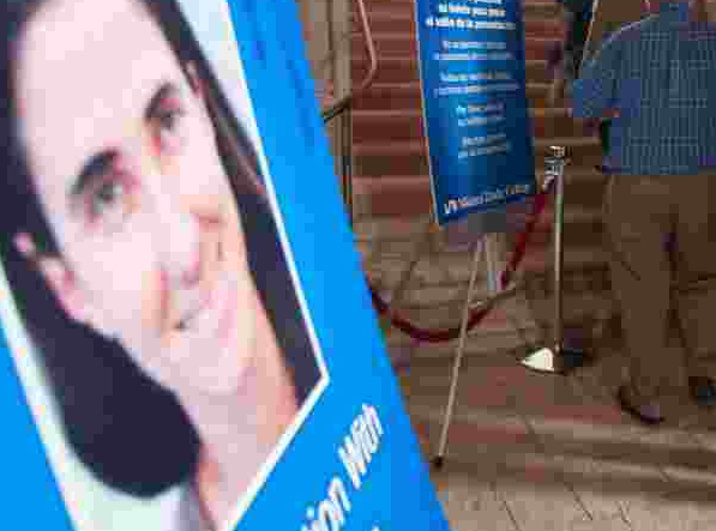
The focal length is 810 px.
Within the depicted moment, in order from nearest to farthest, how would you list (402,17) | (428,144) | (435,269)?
(428,144)
(435,269)
(402,17)

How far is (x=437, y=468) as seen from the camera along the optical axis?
291cm

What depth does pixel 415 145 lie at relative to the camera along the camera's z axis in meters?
4.81

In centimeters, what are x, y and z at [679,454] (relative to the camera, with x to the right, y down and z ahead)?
(118, 70, 290)

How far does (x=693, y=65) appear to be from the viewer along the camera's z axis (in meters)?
2.83

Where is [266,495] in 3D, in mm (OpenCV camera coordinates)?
(-89, 230, 839)

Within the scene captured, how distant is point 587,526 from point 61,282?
225 centimetres

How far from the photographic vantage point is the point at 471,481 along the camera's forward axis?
2823 mm

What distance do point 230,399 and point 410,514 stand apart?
1.69ft

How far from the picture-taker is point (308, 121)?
1220 mm

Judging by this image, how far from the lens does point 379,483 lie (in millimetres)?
1129

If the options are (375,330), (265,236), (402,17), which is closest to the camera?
(265,236)

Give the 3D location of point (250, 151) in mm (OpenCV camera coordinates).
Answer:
(-124, -134, 959)

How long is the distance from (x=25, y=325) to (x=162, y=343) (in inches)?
5.4

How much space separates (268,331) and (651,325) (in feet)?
8.43

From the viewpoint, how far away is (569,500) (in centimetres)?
265

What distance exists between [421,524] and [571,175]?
3.94 meters

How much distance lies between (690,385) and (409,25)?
3688 mm

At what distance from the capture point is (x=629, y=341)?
320 centimetres

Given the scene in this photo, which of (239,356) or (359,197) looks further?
(359,197)

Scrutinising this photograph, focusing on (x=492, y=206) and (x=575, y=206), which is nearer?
(x=492, y=206)

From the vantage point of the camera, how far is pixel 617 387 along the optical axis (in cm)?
351

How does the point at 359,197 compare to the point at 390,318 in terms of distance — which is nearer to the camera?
the point at 390,318
